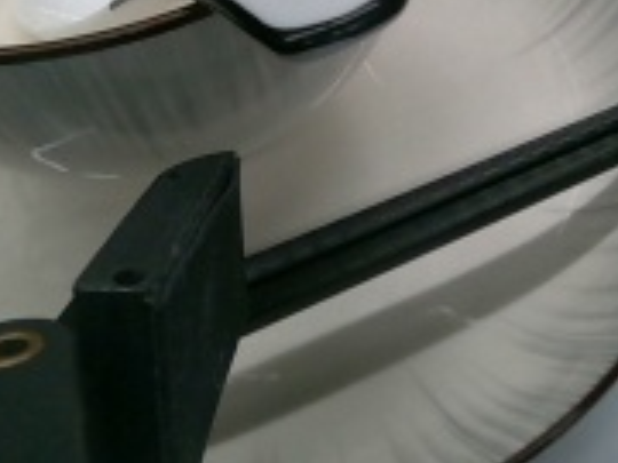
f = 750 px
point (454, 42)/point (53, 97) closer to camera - Point (53, 97)
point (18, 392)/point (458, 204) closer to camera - Point (18, 392)
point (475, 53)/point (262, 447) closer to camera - Point (262, 447)
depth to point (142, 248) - 3.0 in
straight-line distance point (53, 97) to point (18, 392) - 2.1 in
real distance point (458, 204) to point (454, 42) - 3.5 in
